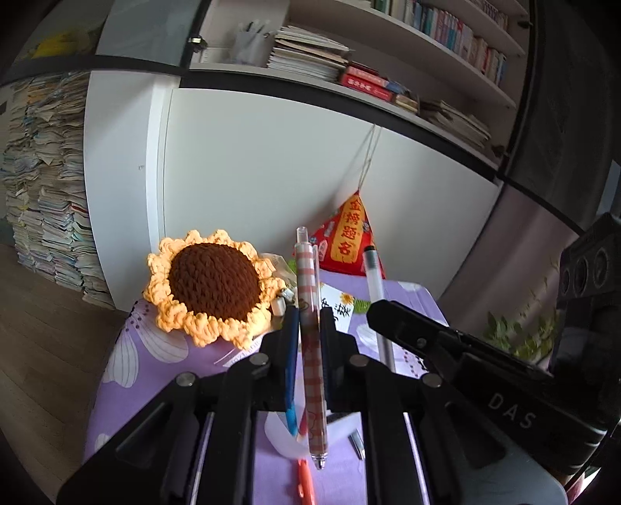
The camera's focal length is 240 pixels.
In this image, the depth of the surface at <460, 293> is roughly 85.2 cm.
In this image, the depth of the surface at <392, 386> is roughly 6.5 cm.
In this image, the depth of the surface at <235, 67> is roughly 40.2 cm.
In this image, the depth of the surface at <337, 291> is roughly 39.2 cm.
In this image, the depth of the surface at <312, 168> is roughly 55.9 cm.
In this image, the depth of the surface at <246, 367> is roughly 7.5 cm.
